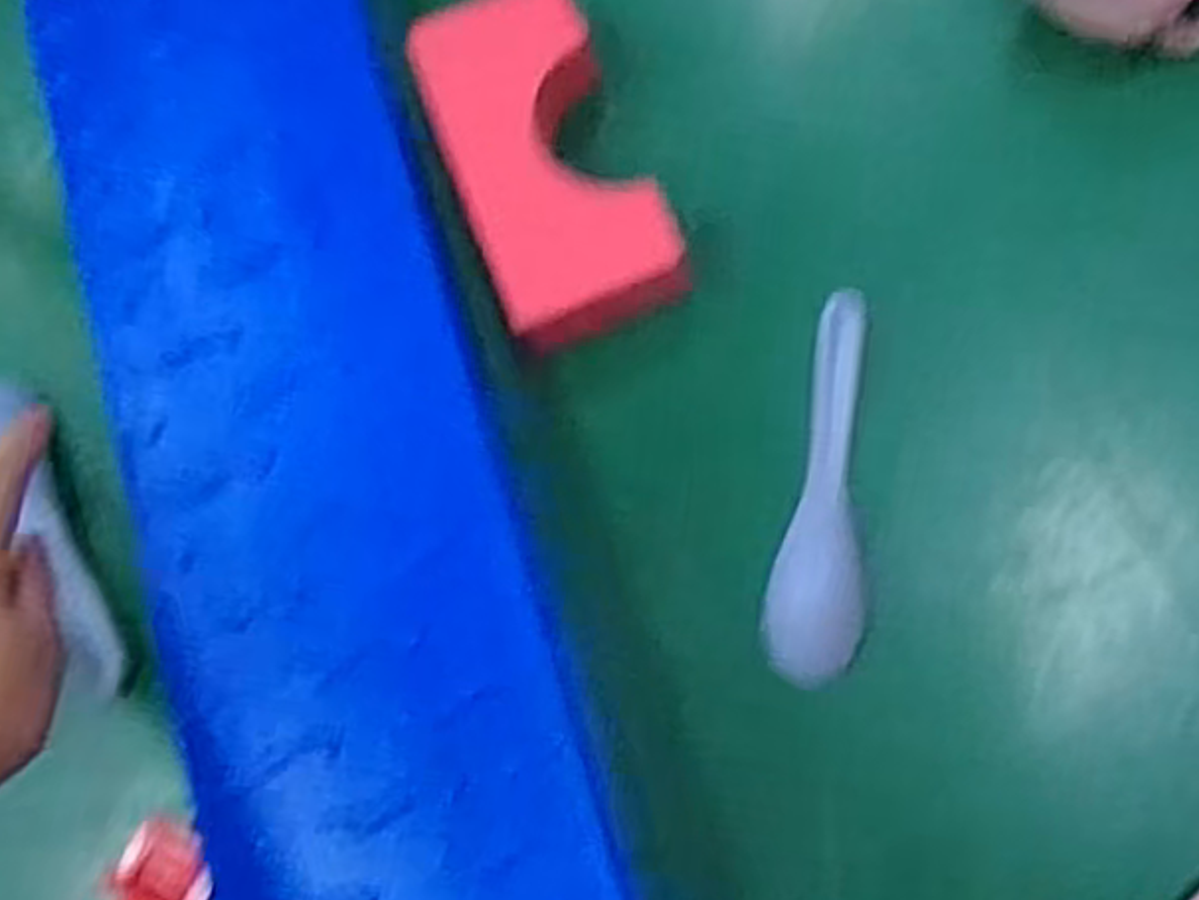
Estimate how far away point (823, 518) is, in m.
0.504
